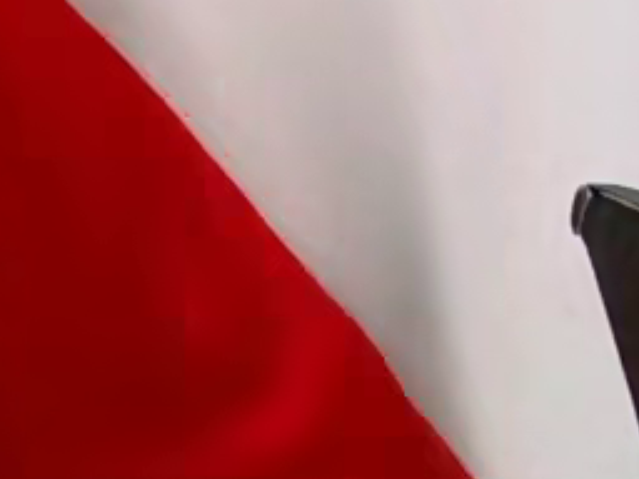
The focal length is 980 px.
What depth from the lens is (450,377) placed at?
12.5 cm

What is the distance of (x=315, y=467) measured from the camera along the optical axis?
0.12 meters

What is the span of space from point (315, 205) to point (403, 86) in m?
0.02

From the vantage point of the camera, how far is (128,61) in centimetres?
12.3

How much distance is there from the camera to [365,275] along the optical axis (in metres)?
0.13

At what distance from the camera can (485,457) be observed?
124 mm

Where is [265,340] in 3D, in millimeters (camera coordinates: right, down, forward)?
(-7, 12, 120)

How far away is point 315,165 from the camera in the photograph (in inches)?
4.96

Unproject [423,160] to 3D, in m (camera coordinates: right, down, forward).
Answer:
(0.013, -0.010, 0.129)

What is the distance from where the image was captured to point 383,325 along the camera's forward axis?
12.5 cm

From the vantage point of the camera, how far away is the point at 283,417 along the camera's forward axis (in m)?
0.12

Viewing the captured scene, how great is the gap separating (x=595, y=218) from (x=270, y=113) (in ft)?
0.14

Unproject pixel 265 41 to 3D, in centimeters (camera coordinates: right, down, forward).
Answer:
(-0.7, -2.6, 12.6)

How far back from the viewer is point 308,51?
12.7cm
